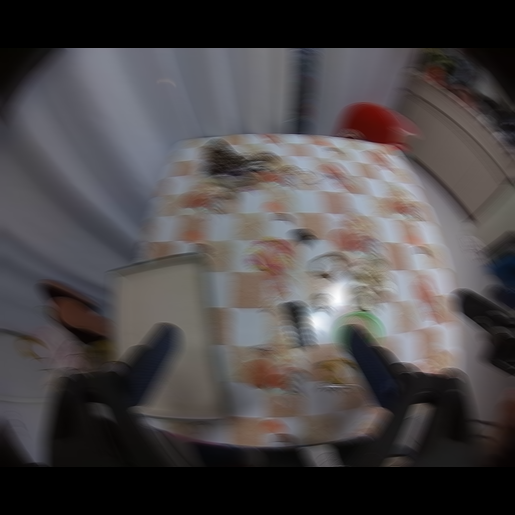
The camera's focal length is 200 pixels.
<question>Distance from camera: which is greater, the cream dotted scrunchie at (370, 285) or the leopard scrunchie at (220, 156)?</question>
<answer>the leopard scrunchie</answer>
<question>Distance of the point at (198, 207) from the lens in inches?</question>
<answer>16.6 inches</answer>
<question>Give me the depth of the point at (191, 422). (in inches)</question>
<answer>10.5 inches</answer>
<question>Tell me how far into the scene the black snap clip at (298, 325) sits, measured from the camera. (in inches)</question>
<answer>12.7 inches</answer>
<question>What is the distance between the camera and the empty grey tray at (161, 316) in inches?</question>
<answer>13.1 inches</answer>
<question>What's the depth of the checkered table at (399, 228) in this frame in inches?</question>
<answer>15.1 inches</answer>
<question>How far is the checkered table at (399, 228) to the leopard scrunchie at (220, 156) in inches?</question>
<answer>18.6 inches</answer>
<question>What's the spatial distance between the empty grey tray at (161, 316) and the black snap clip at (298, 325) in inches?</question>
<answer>9.8 inches</answer>
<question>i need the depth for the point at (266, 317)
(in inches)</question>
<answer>13.2 inches</answer>
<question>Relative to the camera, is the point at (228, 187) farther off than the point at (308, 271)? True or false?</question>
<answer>true</answer>
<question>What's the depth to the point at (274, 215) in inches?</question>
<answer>16.0 inches</answer>
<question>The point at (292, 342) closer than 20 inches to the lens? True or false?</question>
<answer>true</answer>
